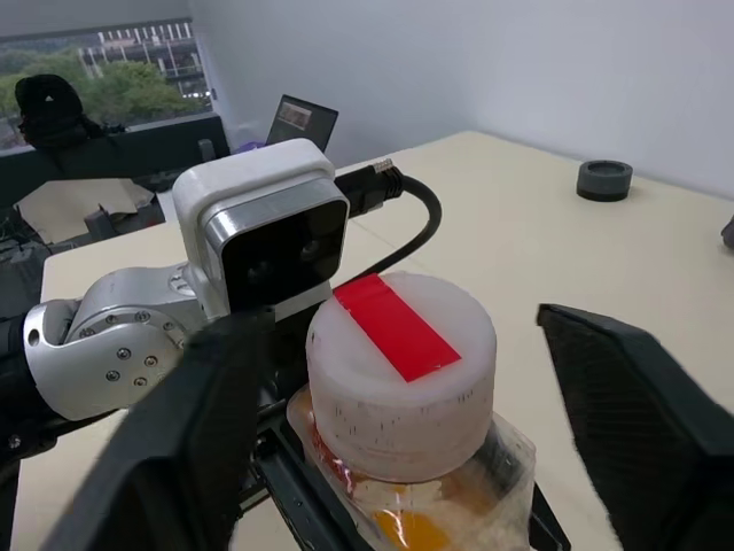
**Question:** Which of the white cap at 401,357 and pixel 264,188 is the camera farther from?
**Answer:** pixel 264,188

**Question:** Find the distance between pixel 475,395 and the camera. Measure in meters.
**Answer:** about 0.090 m

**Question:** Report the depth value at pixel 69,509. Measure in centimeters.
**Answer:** about 5.4 cm

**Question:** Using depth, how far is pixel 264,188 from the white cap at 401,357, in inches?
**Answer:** about 2.6 in

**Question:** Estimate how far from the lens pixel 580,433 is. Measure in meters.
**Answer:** about 0.085 m

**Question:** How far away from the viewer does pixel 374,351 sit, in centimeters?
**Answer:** about 9.1 cm

